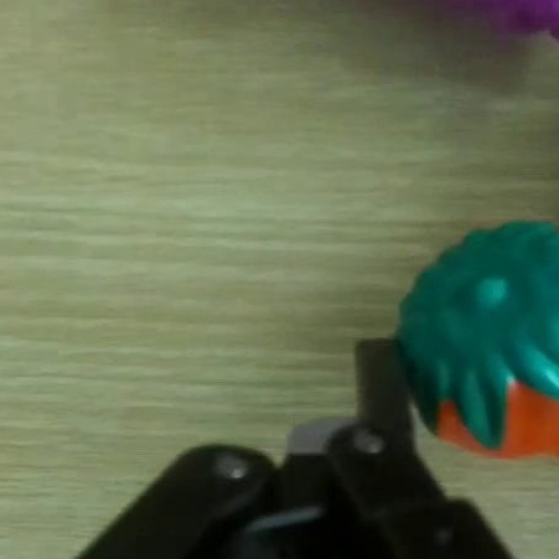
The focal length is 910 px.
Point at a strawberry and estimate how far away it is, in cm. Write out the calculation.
Pixel: (522, 341)
Opposite edges: (485, 451), (548, 223)
Apparent size = sqrt((548 - 485)**2 + (451 - 223)**2) = 237 px
Actual size ~ 4.2 cm
Depth = focal length * actual size / apparent size = 910 * 4.2 / 237 = 16.1 cm
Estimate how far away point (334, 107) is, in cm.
19.8
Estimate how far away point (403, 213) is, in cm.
20.5
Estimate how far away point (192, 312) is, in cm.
21.9
